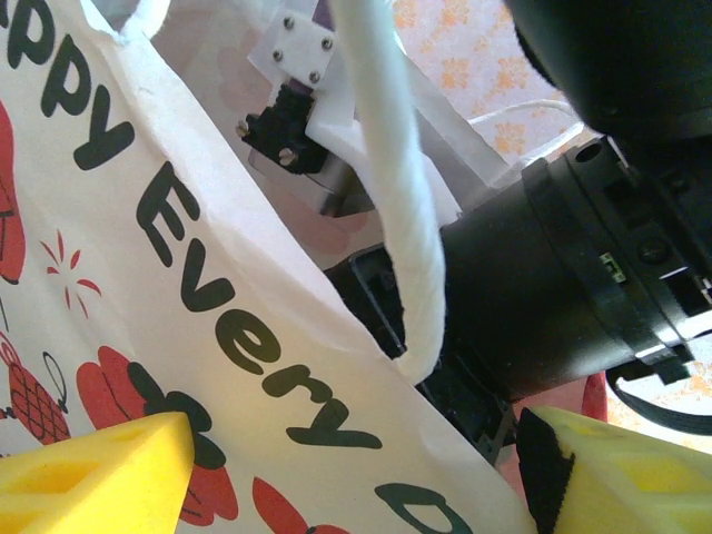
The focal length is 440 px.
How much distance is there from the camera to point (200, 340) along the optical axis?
0.085 metres

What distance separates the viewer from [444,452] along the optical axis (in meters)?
0.073

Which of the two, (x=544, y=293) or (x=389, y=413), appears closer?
(x=389, y=413)

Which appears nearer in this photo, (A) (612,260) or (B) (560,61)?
(B) (560,61)

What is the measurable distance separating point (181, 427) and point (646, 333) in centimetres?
10.3

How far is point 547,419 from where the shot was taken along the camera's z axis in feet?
0.265

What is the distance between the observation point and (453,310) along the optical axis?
0.117 m

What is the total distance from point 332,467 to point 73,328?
0.286ft

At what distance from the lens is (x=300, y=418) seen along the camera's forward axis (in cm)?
8.2

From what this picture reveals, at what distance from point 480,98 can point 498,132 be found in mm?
64

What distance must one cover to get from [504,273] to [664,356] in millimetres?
42

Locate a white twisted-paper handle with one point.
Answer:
(389,189)

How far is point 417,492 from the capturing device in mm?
77

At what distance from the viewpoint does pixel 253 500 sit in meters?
0.094

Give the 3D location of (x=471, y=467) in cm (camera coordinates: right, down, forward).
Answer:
(2.0, 3.4, 7.3)

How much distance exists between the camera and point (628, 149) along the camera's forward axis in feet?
0.288

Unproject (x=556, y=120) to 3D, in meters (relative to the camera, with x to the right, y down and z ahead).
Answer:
(0.294, -0.210, 0.619)

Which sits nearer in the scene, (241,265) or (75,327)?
(241,265)
